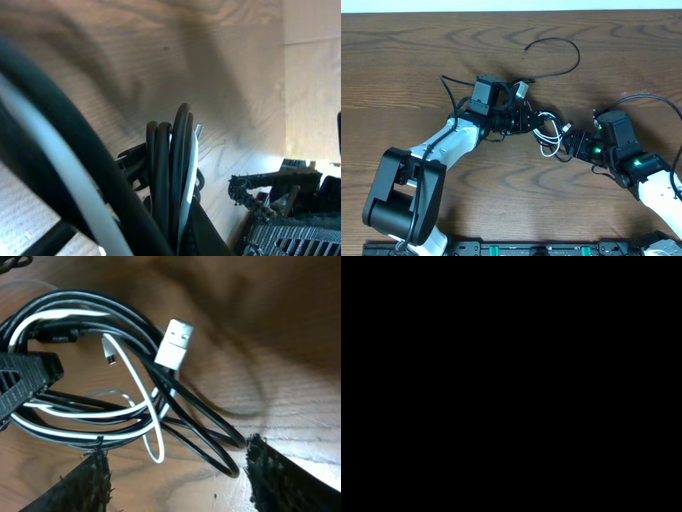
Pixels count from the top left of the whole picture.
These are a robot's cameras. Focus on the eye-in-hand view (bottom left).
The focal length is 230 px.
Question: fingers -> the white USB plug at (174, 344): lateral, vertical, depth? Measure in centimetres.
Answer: right by 0.2 cm, up by 3.9 cm, forward by 4.8 cm

